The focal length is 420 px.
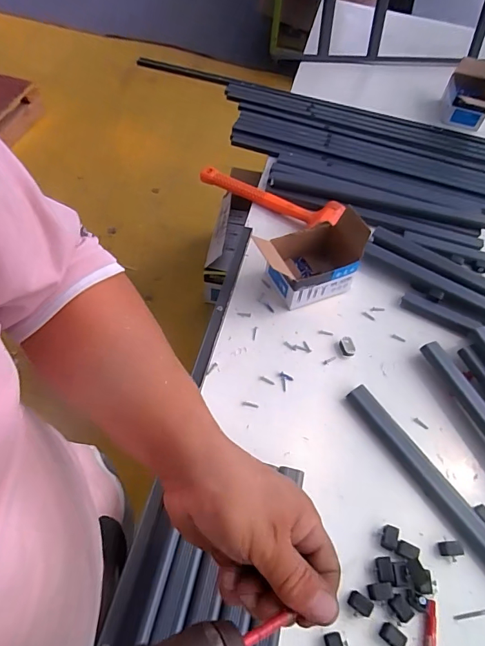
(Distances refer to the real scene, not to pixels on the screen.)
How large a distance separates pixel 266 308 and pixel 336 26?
1070mm

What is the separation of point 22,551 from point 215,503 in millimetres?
119

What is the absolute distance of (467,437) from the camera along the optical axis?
1.719 feet

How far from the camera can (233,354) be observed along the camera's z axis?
56.9 cm

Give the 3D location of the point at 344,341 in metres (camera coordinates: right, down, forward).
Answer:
(0.141, 0.025, 0.584)

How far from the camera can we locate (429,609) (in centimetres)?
41.2

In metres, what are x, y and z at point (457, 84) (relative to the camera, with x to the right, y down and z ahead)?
(0.494, -0.549, 0.961)

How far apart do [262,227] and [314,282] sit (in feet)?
0.58

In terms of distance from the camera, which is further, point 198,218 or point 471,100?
point 198,218

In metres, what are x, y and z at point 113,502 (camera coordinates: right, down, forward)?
(-0.145, 0.203, 0.483)

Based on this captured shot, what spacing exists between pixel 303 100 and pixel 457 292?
56.3 centimetres

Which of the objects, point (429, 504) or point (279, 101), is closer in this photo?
point (429, 504)

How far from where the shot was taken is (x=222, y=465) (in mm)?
271

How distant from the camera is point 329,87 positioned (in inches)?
43.37

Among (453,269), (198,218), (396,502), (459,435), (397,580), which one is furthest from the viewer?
(198,218)

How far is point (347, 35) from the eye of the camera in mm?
1231

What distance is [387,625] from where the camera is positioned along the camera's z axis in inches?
15.85

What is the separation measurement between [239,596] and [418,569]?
254 mm

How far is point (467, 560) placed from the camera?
0.44 m

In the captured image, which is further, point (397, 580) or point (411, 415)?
point (411, 415)

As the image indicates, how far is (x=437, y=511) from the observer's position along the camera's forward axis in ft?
1.53

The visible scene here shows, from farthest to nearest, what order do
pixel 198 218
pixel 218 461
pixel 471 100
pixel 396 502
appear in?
pixel 198 218 → pixel 471 100 → pixel 396 502 → pixel 218 461

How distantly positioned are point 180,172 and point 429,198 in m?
1.60
